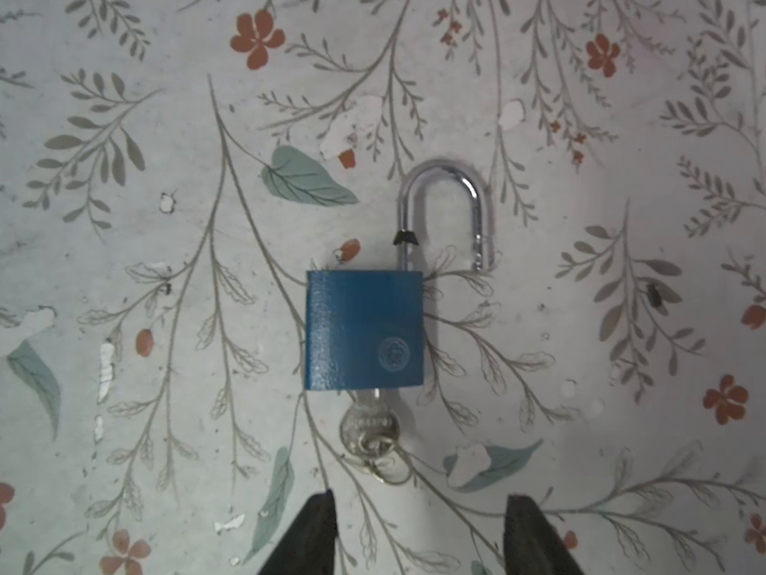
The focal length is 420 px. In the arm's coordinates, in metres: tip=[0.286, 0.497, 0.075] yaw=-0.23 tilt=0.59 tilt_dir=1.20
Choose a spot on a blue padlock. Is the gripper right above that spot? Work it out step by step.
Blue padlock: pixel (365, 332)
Where the gripper would land: (404, 457)
Offset right in the picture ≈ -0.012 m
Offset up in the picture ≈ 0.039 m
Picture right, in the arm's axes = (cos(yaw), sin(yaw)) = (cos(-0.23), sin(-0.23)) = (0.974, -0.228)
Picture up, in the arm's axes = (-sin(yaw), cos(yaw)) = (0.228, 0.974)
Move = offset right × picture right + offset up × picture up = -0.012 × (0.974, -0.228) + 0.039 × (0.228, 0.974) = (-0.003, 0.041) m
Goal = tip + move = (0.286, 0.497) + (-0.003, 0.041) = (0.283, 0.538) m
Distance to move = √((-0.003)² + 0.041²) = 0.041 m
Lined up (within 0.02 m)? 0.041 ≥ 0.02, so no
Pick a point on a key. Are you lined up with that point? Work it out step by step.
Key: pixel (370, 429)
Where the gripper would land: (404, 457)
Offset right in the picture ≈ -0.011 m
Offset up in the picture ≈ 0.009 m
Picture right, in the arm's axes = (cos(yaw), sin(yaw)) = (cos(-0.23), sin(-0.23)) = (0.974, -0.228)
Picture up, in the arm's axes = (-sin(yaw), cos(yaw)) = (0.228, 0.974)
Move = offset right × picture right + offset up × picture up = -0.011 × (0.974, -0.228) + 0.009 × (0.228, 0.974) = (-0.009, 0.011) m
Goal = tip + move = (0.286, 0.497) + (-0.009, 0.011) = (0.277, 0.508) m
Distance to move = √((-0.009)² + 0.011²) = 0.014 m
Lined up (within 0.02 m)? 0.014 < 0.02, so yes
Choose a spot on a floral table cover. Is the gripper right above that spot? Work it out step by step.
Floral table cover: pixel (20, 227)
Where the gripper would land: (404, 457)
Offset right in the picture ≈ -0.123 m
Offset up in the picture ≈ 0.071 m
Picture right, in the arm's axes = (cos(yaw), sin(yaw)) = (cos(-0.23), sin(-0.23)) = (0.974, -0.228)
Picture up, in the arm's axes = (-sin(yaw), cos(yaw)) = (0.228, 0.974)
Move = offset right × picture right + offset up × picture up = -0.123 × (0.974, -0.228) + 0.071 × (0.228, 0.974) = (-0.104, 0.097) m
Goal = tip + move = (0.286, 0.497) + (-0.104, 0.097) = (0.182, 0.594) m
Distance to move = √((-0.104)² + 0.097²) = 0.142 m
Lined up (within 0.02 m)? 0.142 ≥ 0.02, so no
